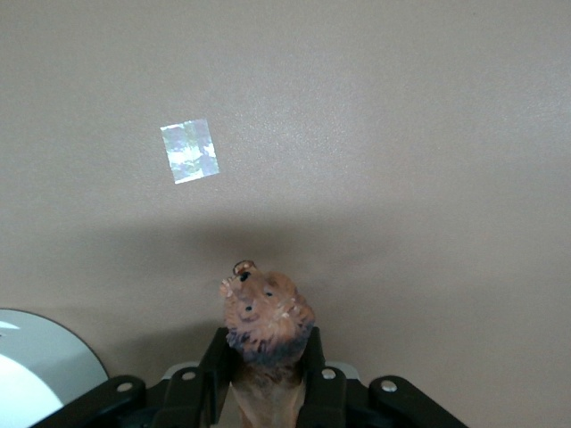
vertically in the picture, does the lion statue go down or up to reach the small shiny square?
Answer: up
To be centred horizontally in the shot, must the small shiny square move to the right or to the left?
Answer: right
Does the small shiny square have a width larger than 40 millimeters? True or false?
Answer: false
